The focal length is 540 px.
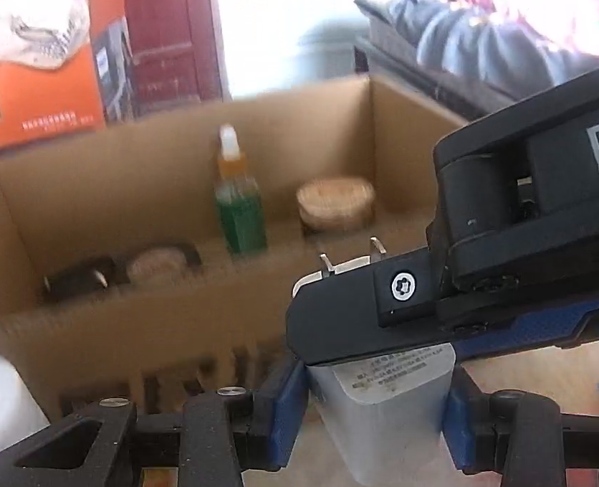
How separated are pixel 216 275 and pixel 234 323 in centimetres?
2.5

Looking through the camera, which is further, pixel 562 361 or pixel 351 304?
pixel 562 361

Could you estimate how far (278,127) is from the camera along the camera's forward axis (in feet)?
1.37

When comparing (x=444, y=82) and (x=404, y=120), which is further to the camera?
(x=444, y=82)

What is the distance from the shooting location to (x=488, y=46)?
0.75 m

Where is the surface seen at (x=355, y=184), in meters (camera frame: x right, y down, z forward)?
(0.041, -0.043, 0.396)

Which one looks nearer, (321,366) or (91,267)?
(321,366)

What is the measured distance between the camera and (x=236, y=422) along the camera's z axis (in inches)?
4.15

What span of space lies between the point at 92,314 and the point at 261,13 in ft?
6.65

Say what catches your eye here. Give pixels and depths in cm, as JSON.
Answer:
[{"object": "green dropper bottle", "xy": [239, 208], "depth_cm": 38.7}, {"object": "open cardboard box", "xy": [13, 229], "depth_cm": 37.0}, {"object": "orange carton", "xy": [35, 107], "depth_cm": 123.9}, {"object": "white charger plug", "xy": [382, 412], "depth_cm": 11.2}]

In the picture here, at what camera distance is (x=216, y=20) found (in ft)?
6.47

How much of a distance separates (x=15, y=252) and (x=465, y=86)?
699 mm

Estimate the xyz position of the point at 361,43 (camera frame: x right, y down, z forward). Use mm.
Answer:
(165, -567, 1454)

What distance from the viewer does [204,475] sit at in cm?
7.7

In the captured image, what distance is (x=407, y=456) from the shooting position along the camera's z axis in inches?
4.99

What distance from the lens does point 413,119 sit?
36.8 centimetres

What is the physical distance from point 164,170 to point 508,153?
369mm

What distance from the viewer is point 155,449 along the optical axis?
0.316 feet
